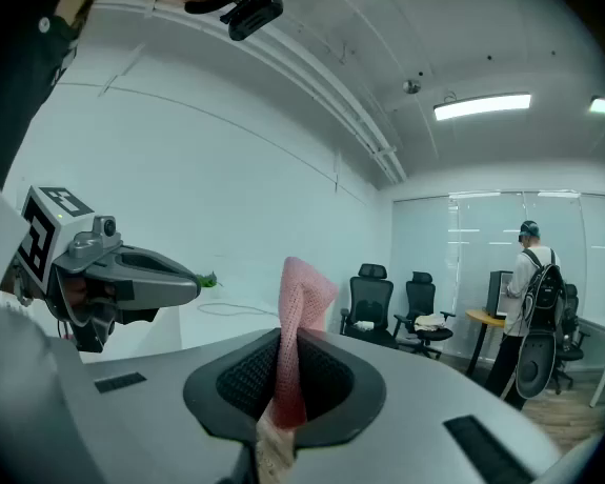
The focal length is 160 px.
What's the distance to pixel (384, 265) from the camera position? Give it in m. 2.67
What is the distance between the camera and pixel (258, 283)? Give it in m. 1.26
What's the camera's distance to pixel (207, 202)? Give it in m. 0.99
